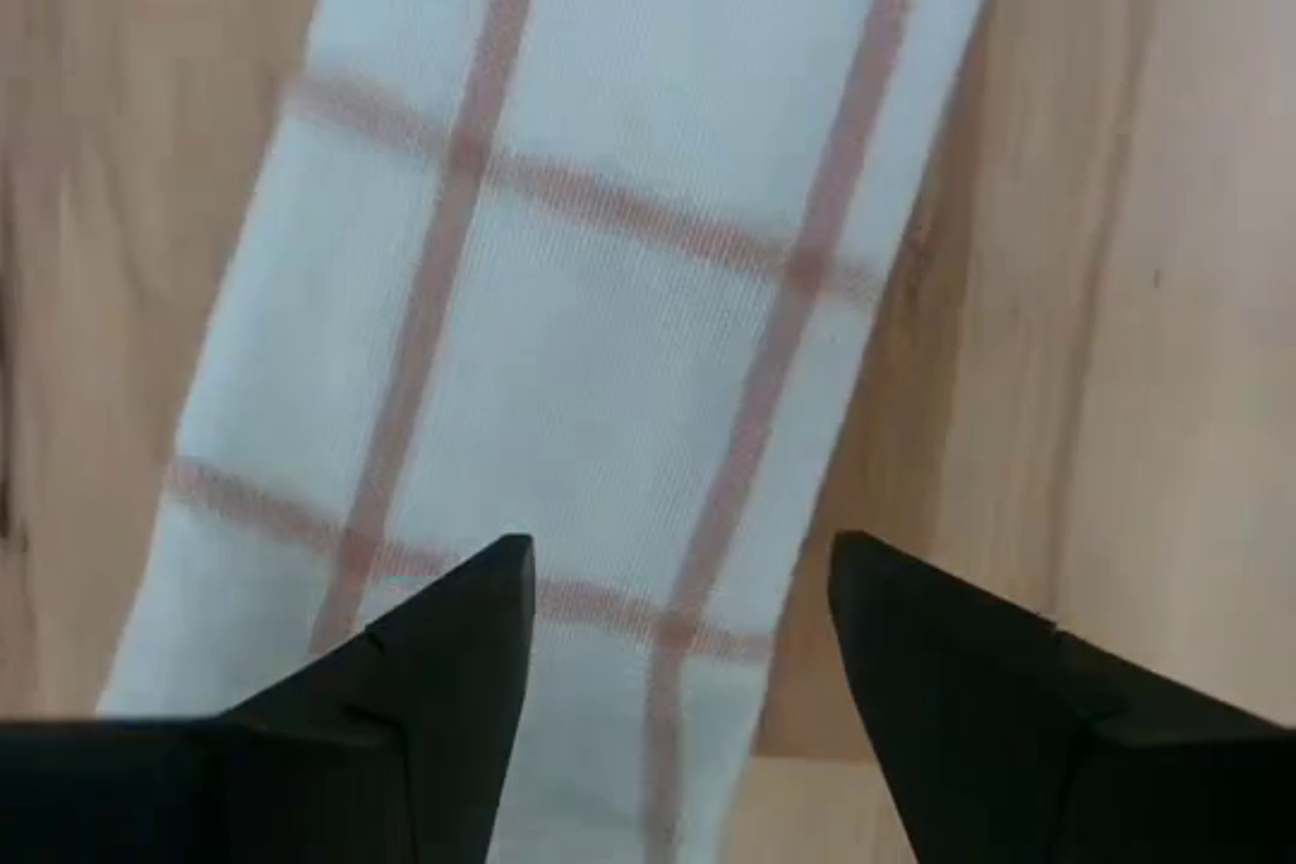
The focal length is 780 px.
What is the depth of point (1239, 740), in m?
0.047
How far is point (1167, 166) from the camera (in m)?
0.153
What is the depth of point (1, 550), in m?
0.137
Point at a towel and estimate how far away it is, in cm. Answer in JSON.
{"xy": [558, 267], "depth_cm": 14.1}
